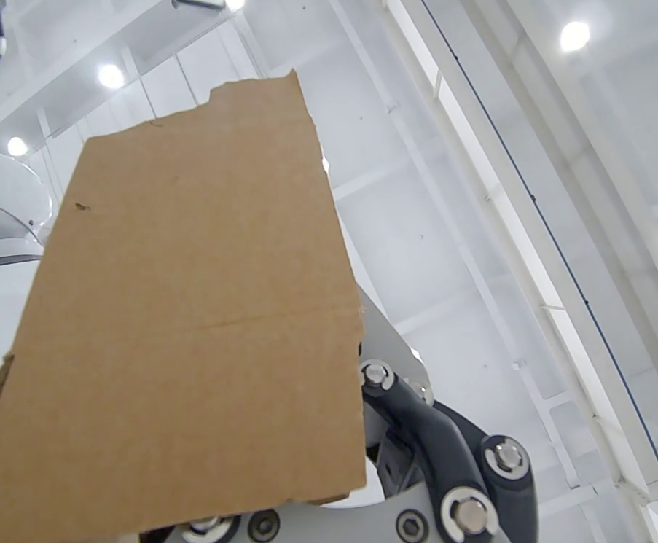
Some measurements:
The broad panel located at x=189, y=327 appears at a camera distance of 0.073 metres.
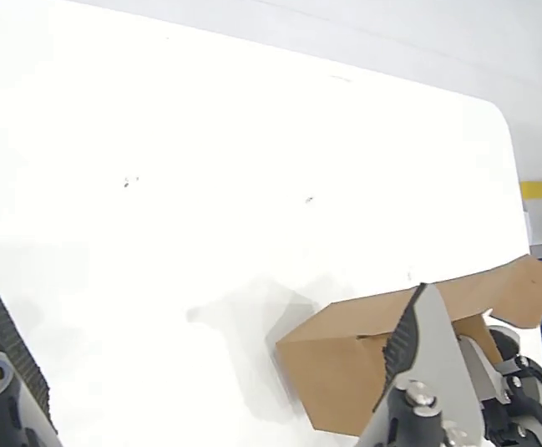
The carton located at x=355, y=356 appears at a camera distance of 0.276 metres.
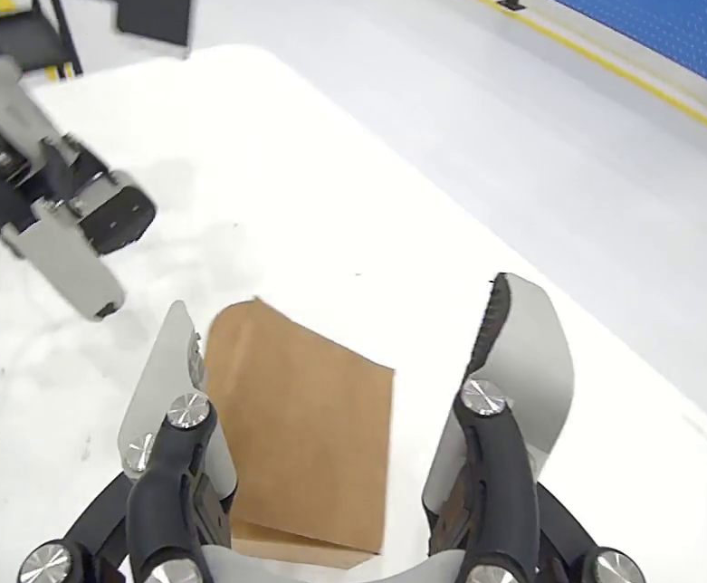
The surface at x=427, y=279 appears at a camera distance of 0.354 metres.
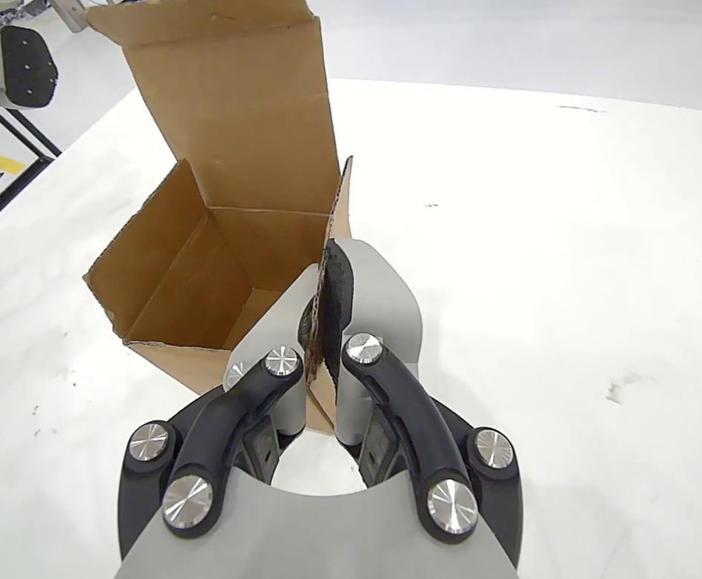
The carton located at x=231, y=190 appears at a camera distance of 0.167 metres.
